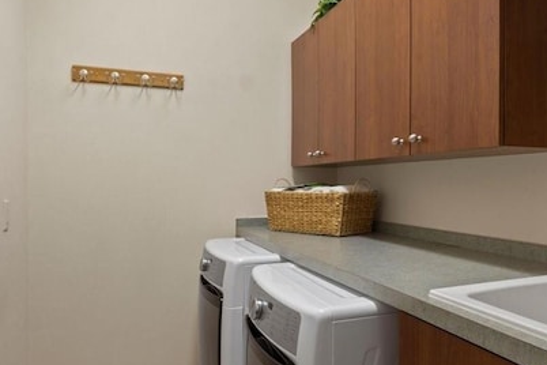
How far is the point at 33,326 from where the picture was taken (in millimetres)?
2416

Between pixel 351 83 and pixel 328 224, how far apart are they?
663 mm

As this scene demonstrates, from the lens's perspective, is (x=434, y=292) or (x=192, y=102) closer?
(x=434, y=292)

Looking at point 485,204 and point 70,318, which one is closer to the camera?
point 485,204

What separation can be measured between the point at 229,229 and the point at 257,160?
0.43 metres

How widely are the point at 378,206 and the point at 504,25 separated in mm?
1367

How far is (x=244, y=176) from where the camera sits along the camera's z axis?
2.72 metres

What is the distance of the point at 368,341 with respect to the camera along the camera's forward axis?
44.6 inches

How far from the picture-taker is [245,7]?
271 cm

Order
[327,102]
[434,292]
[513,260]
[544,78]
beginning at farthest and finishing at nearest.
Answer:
[327,102], [513,260], [544,78], [434,292]

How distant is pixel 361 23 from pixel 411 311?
1.32 m

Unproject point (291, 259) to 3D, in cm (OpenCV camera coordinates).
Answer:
(7, 28, 175)

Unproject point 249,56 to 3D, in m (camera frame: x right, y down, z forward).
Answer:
(-0.13, -0.73, 2.72)

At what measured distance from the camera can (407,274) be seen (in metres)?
1.28

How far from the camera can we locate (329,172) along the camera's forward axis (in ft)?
9.56

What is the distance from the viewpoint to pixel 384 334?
1.15 metres

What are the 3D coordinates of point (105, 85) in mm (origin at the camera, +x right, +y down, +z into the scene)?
(-845, -499, 2478)

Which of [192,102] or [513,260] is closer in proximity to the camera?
[513,260]

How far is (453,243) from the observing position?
1842 millimetres

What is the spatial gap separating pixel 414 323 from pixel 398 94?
921 millimetres

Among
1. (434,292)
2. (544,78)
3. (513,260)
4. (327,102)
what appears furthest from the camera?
(327,102)

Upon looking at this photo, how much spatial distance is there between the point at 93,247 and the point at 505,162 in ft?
6.50

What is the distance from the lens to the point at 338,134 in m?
2.17
